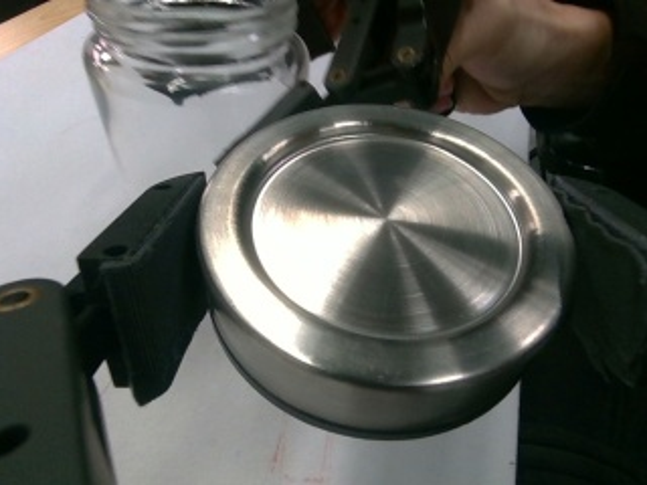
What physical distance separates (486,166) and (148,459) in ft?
0.638

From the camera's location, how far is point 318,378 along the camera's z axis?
0.068 m

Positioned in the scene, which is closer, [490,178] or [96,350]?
[96,350]

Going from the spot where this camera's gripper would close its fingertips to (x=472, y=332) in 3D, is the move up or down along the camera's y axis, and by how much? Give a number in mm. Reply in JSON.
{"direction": "down", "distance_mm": 20}

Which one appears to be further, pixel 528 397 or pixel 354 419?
pixel 528 397

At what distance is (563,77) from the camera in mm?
210

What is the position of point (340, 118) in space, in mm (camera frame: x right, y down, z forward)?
(4, -31, 108)

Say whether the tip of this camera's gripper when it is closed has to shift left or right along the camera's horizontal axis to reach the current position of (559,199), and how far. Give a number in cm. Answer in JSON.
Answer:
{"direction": "right", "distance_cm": 4.2}

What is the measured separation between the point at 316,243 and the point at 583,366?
0.717 feet

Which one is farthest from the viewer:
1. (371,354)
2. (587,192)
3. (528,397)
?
(528,397)

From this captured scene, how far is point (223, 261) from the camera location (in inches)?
3.14

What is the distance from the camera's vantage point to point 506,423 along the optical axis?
215 mm

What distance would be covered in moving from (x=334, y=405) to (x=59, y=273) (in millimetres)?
254

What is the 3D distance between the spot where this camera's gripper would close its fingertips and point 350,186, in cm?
1.6

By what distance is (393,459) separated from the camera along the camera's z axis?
20.3 centimetres

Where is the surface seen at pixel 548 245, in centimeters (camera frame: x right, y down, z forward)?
(4.4, 0.1, 8.2)

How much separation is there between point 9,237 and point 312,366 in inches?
11.72

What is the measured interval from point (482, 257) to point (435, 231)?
1.0 cm

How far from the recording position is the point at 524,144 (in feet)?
1.195

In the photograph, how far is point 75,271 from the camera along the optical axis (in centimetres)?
27.2

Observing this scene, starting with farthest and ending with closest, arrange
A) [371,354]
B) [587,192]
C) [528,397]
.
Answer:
1. [528,397]
2. [587,192]
3. [371,354]

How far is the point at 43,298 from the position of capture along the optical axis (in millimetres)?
70

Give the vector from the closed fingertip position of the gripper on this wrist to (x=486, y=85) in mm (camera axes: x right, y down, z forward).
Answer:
(69, -72, 102)

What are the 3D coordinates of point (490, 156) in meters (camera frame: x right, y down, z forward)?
(0.038, -0.020, 0.098)

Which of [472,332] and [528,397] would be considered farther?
[528,397]

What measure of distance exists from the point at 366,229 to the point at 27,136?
0.375 m

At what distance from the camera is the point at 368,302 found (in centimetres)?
7.7
